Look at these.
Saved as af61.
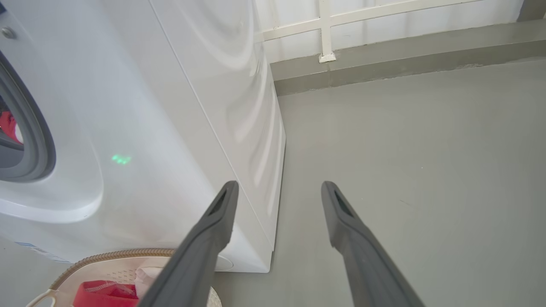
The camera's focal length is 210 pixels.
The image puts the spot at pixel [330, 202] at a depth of 0.093 meters.
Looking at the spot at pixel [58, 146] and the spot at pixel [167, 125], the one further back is the spot at pixel [58, 146].
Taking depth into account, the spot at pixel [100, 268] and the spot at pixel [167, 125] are 0.389 meters apart.
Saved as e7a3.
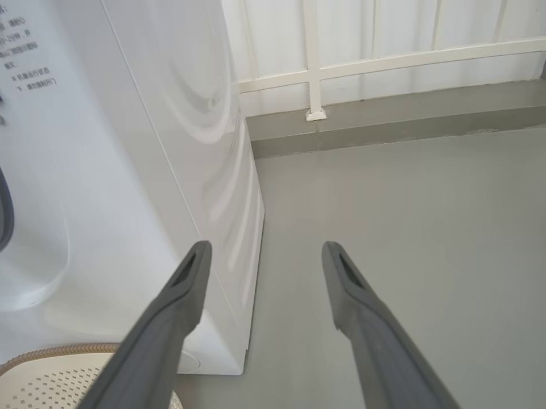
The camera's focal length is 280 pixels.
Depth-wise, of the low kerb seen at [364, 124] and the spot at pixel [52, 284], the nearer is the spot at pixel [52, 284].
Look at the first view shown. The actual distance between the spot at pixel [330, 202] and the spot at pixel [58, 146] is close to 0.310 meters.
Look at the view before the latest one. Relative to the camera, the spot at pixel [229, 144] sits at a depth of 0.272 meters.
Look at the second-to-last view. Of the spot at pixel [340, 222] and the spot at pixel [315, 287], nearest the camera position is the spot at pixel [340, 222].
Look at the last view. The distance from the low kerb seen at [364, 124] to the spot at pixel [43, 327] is 1.051 meters.
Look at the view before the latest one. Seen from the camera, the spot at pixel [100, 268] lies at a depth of 0.386 meters.
